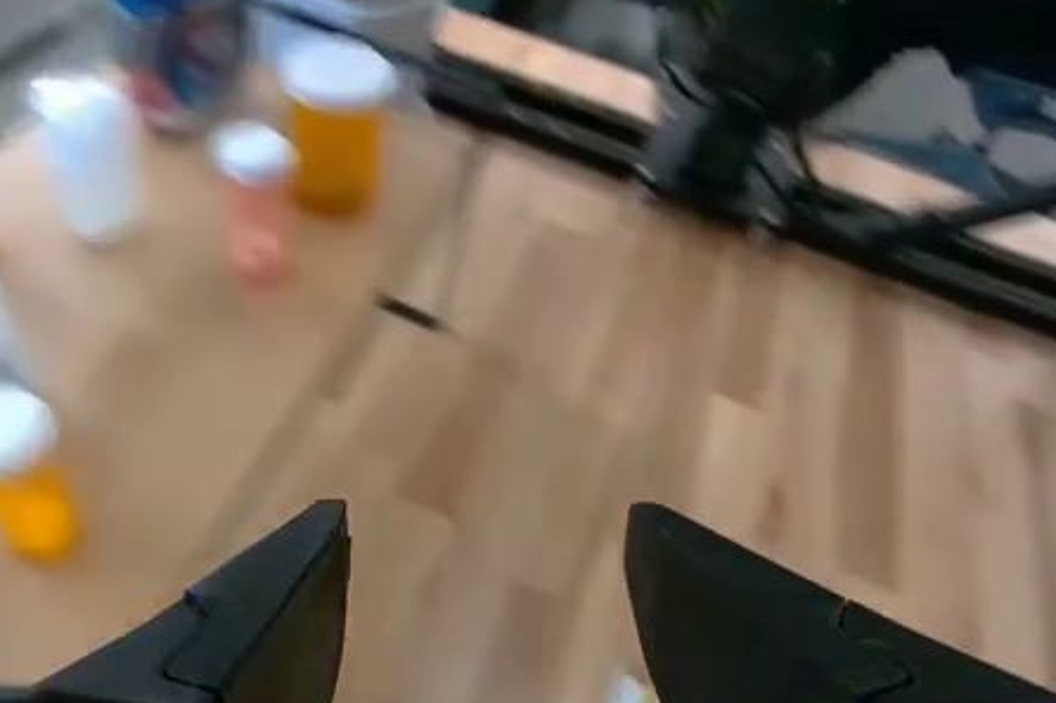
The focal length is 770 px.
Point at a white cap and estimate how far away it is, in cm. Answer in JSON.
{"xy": [337, 72], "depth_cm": 31.9}
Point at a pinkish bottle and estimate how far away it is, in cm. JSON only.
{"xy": [252, 150], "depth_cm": 29.0}
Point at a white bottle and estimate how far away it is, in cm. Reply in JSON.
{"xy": [88, 119], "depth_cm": 29.4}
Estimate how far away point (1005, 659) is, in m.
0.442
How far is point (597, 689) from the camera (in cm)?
39.7
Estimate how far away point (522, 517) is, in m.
0.451
